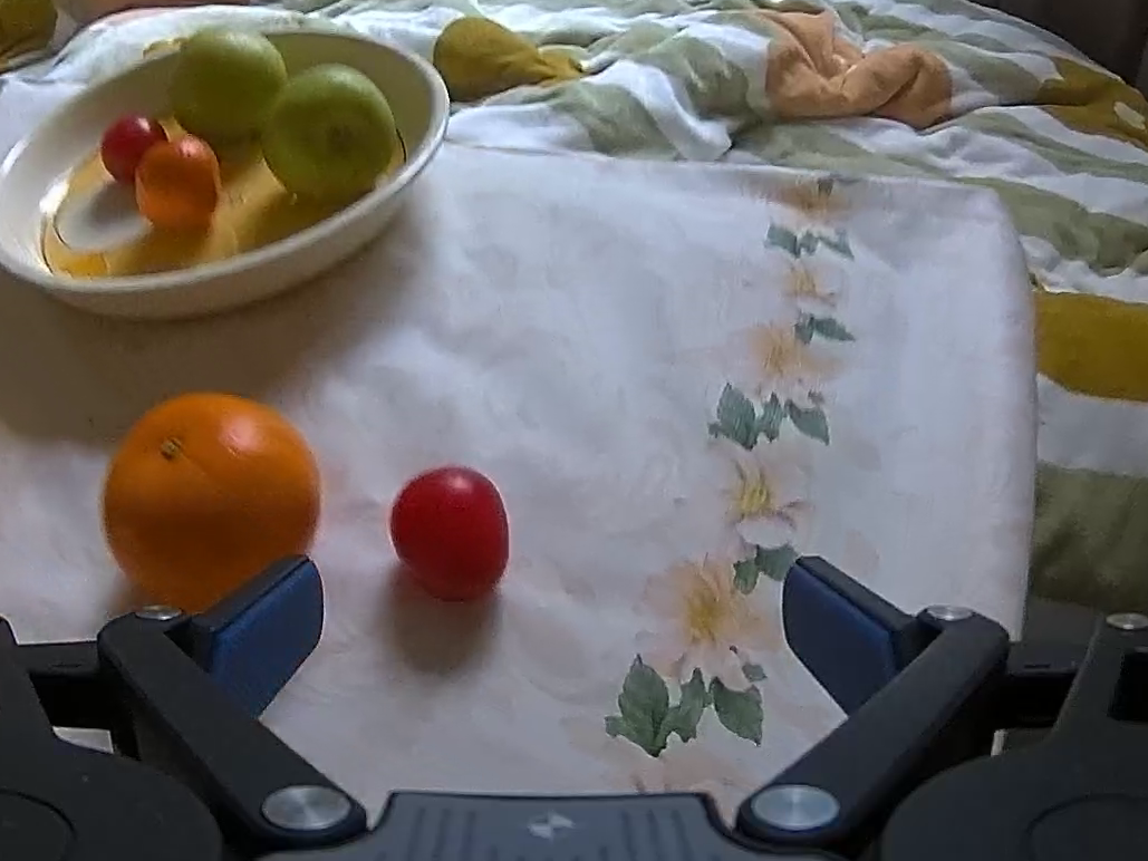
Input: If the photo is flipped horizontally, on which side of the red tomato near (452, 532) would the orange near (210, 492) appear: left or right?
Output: right
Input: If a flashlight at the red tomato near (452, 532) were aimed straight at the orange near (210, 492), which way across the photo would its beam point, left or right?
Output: left
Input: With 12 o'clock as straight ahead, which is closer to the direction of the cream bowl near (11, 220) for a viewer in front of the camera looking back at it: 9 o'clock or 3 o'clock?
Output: 3 o'clock
